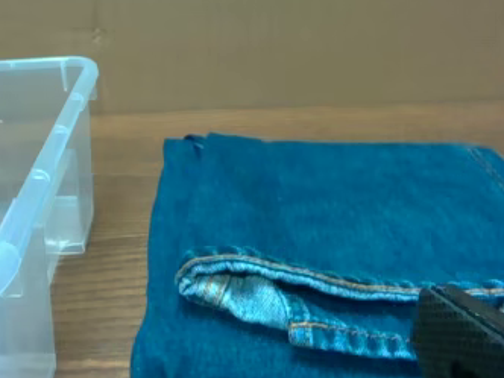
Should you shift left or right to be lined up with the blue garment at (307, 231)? right
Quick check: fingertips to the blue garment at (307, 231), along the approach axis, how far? 0.20 m
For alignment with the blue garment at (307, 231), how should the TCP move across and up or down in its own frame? right 0.08 m and down 0.13 m
